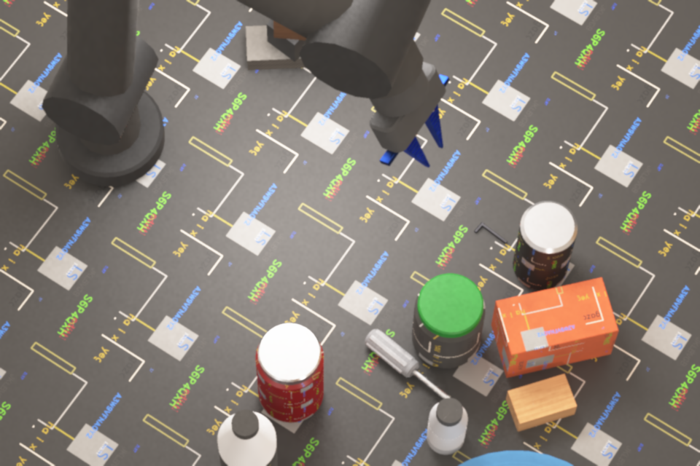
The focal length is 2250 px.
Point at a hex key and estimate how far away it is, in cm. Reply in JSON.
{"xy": [490, 231], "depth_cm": 271.2}
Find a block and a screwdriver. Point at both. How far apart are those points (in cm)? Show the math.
Block: pixel (541, 403), depth ≈ 259.9 cm
Screwdriver: pixel (398, 358), depth ≈ 262.4 cm
Offset in the image plane ≈ 17.2 cm
Depth offset = 262.4 − 259.9 = 2.5 cm
Distance = √(offset in the image plane² + depth offset²) = √(17.2² + 2.5²) = 17.4 cm
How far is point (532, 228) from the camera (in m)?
2.58
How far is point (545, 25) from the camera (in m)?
2.83
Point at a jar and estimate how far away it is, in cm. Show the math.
Pixel: (448, 320)
Edges: (413, 315), (482, 326)
Span in the image = √((482 − 413)² + (326 − 315)²) = 70 px
Actual span ≈ 7.9 cm
Distance = focal length × actual span ÷ span in the image = 2250 × 7.9 ÷ 70 = 253.9 cm
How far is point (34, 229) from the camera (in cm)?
271.1
